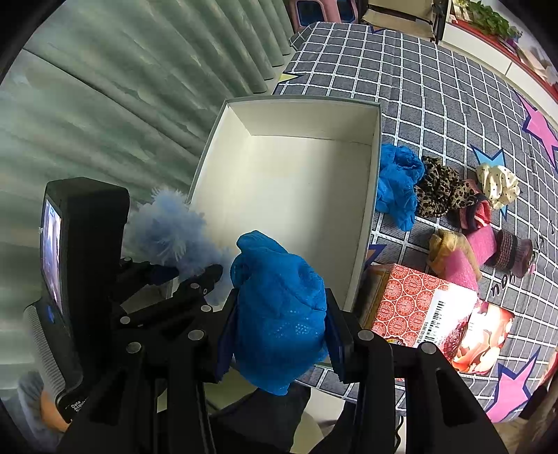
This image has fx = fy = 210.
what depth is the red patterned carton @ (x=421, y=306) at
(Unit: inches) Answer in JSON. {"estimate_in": 4}
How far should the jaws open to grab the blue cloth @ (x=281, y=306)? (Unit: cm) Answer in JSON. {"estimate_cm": 4}
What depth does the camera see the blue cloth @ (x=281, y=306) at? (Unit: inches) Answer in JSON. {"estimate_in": 3}
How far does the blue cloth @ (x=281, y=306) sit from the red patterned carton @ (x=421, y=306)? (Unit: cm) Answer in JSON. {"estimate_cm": 10}
